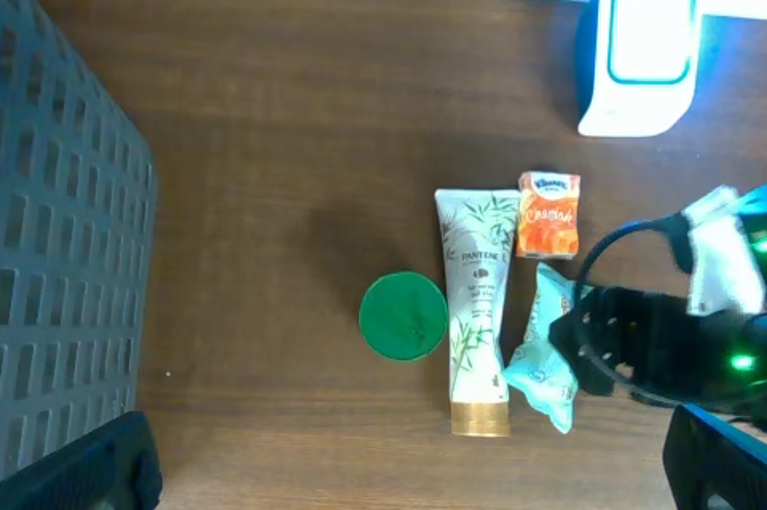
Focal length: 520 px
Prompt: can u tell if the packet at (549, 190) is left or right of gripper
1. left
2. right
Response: 2

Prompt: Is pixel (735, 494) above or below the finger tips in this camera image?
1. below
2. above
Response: 1

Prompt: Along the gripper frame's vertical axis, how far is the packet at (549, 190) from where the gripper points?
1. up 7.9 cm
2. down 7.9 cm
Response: 2

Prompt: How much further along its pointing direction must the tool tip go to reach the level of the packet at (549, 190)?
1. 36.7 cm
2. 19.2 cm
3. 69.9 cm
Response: 1

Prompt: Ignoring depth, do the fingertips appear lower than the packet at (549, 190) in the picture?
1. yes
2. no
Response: 1

